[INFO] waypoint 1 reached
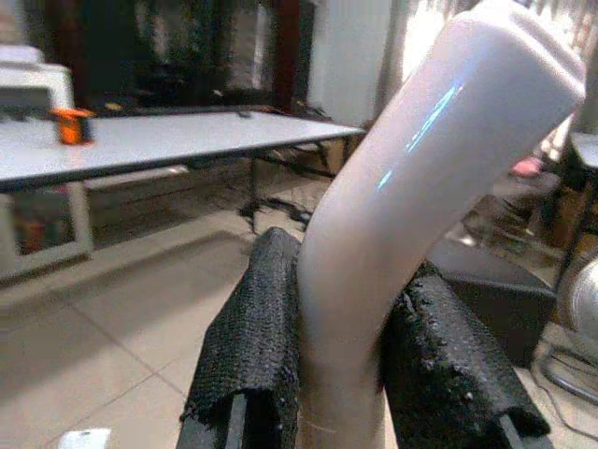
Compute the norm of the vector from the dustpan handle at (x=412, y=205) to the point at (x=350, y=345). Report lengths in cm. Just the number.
2.9
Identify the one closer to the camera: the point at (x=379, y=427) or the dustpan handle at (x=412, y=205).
dustpan handle at (x=412, y=205)
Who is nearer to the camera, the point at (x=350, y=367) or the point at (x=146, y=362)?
point at (x=350, y=367)
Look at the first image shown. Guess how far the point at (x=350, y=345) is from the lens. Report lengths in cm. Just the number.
7.2
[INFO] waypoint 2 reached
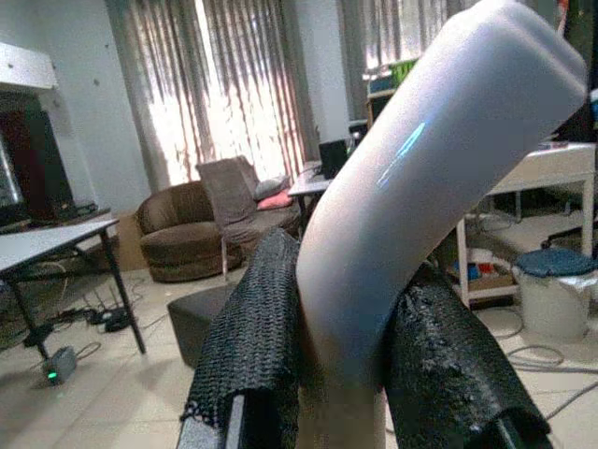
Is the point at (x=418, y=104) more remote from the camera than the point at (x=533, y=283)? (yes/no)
No.
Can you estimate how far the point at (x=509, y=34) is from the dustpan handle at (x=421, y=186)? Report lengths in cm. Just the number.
2.8
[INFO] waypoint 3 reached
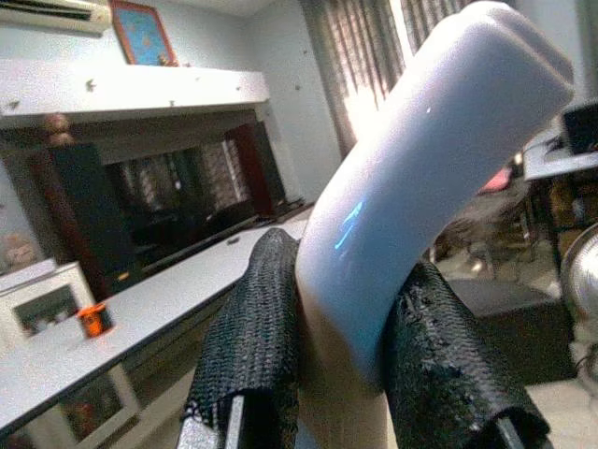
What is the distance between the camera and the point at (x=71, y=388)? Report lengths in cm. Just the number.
82.4
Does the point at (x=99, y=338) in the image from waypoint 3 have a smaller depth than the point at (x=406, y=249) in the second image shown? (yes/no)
No.
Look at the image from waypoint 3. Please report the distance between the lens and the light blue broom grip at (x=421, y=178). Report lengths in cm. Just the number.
6.5
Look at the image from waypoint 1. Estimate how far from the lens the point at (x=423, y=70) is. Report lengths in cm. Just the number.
6.7
